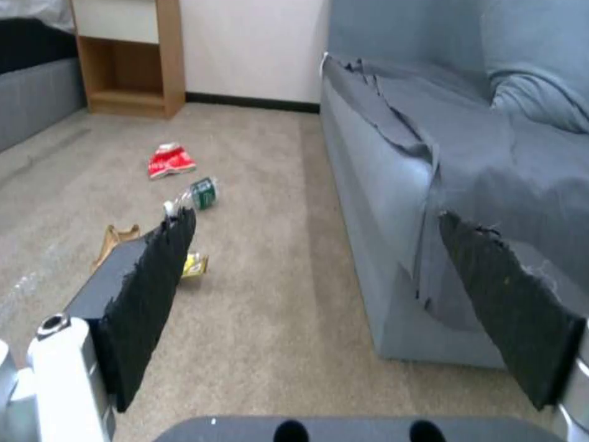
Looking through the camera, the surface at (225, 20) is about 5.6ft away.
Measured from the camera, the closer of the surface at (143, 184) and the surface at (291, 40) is the surface at (143, 184).
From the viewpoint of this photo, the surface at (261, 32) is 5.7ft away.
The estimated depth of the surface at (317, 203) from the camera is 3.4ft.
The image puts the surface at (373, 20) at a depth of 5.0ft.
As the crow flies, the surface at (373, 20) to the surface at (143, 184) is 4.1ft.
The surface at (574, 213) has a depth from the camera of 1.4ft.
